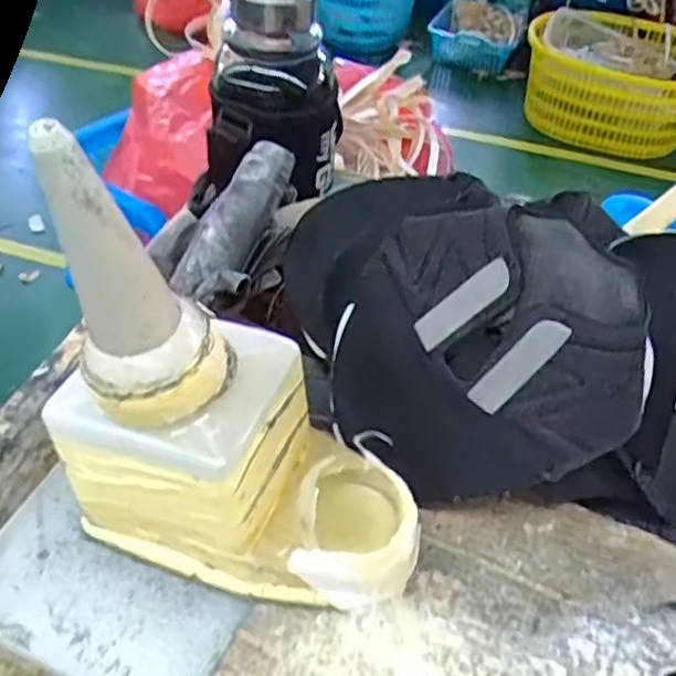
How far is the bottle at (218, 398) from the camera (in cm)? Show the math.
Opposite edges: (30, 153), (418, 523)
Real size: about 28.4 cm
Size in the image = sqrt((418 - 30)^2 + (523 - 153)^2) = 536 px
Focal length: about 700 px
Depth = focal length * real size / size in the image = 700 * 28.4 / 536 = 37.1 cm
